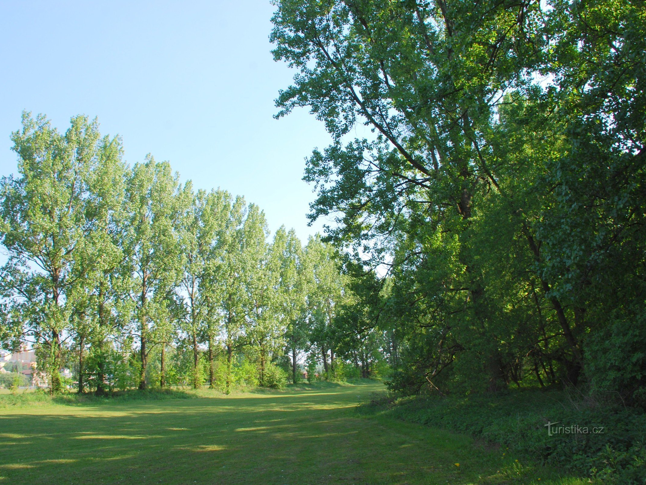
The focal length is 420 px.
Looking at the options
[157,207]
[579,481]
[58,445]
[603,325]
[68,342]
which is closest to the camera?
[579,481]

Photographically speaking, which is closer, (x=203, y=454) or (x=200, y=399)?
(x=203, y=454)

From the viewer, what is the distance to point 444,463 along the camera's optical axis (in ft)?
25.7

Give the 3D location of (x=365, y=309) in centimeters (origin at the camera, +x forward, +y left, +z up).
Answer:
(1598, -160, -253)

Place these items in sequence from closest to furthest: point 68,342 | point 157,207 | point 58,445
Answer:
1. point 58,445
2. point 68,342
3. point 157,207

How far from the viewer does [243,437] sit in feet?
38.5

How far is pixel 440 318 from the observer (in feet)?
46.8

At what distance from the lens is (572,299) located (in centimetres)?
822

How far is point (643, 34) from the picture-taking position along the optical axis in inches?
272

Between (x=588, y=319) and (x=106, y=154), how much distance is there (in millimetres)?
32765

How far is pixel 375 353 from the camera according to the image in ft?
189

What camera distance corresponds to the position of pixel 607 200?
7.07m

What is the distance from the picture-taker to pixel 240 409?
22.0 m

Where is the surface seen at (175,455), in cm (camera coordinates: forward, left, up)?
(924, 326, -470)

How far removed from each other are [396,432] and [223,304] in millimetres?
29880

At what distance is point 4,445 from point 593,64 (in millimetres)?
16353

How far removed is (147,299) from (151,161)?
11.8m

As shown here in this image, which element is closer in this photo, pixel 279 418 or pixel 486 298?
pixel 486 298

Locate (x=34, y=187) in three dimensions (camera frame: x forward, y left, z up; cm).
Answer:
(2601, 1811, 347)

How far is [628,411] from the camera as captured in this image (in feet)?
22.8

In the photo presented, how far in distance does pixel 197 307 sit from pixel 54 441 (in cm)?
2589

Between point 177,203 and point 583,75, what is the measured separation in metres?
32.8

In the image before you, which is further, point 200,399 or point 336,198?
point 200,399
